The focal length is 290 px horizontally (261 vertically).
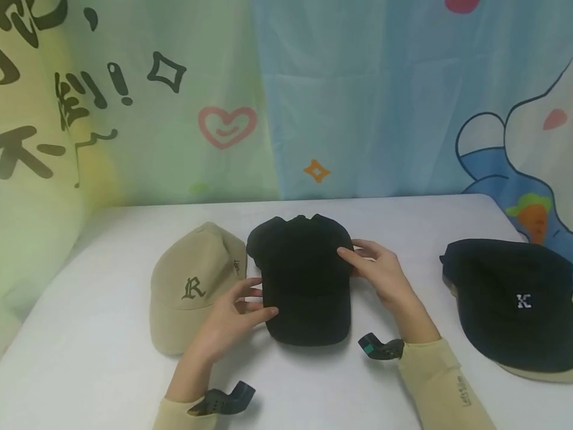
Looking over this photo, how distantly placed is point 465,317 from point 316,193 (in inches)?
16.32

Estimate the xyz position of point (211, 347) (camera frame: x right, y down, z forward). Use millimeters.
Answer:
(-98, 191, 382)

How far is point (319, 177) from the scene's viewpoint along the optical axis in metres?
0.685

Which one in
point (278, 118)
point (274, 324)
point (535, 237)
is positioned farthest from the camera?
point (535, 237)

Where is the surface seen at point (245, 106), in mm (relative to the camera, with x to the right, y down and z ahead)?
(-80, -236, 579)

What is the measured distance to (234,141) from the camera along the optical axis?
25.24 inches

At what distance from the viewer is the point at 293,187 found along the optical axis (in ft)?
2.358

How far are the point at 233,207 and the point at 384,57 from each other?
494mm

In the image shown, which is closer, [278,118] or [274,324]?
[274,324]

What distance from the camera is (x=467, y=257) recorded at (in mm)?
543

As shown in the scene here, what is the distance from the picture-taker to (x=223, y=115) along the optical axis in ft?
1.901

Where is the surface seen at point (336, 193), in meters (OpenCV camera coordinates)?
(0.123, -0.060, 0.725)

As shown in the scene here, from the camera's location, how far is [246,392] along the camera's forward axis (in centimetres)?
38.6

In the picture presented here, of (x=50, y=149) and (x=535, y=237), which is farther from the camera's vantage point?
(x=535, y=237)

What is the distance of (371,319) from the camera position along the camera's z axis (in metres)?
0.506

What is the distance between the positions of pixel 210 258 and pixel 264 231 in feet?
0.359

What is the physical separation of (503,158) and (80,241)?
0.932m

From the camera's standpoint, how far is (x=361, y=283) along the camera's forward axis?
21.91 inches

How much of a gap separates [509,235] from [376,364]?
424 mm

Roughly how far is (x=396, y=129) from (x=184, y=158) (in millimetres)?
462

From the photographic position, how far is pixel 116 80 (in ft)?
1.714

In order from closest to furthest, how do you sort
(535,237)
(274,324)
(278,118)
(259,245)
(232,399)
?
(232,399) → (274,324) → (259,245) → (278,118) → (535,237)
